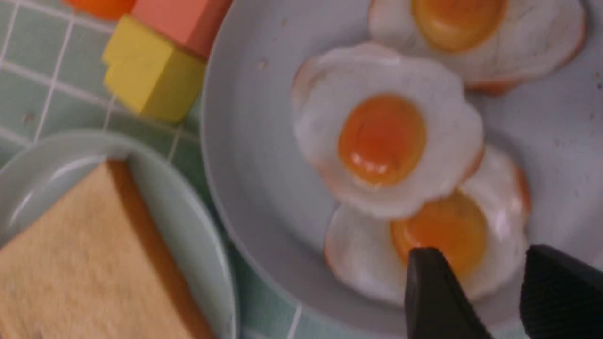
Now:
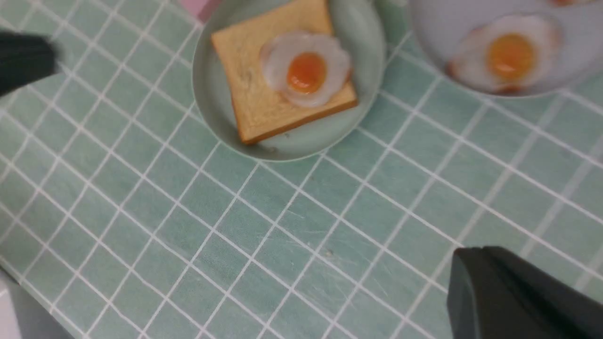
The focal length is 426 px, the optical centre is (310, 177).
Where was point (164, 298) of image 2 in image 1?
out of view
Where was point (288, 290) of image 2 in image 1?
out of view
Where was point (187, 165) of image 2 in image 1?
out of view
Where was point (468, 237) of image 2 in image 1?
out of view
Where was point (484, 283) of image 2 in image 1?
on the gripper
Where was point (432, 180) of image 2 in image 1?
out of view
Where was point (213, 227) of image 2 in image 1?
out of view
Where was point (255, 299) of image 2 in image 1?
out of view
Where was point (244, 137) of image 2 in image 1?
out of view
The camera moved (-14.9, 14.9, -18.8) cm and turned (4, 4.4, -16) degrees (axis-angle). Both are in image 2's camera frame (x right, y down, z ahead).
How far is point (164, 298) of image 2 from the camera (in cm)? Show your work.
Same point in image 1: out of view, so can't triangulate
Depth by eye: about 41.9 cm
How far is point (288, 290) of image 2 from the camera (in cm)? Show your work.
Same point in image 1: out of view, so can't triangulate
Depth by eye: about 39.6 cm
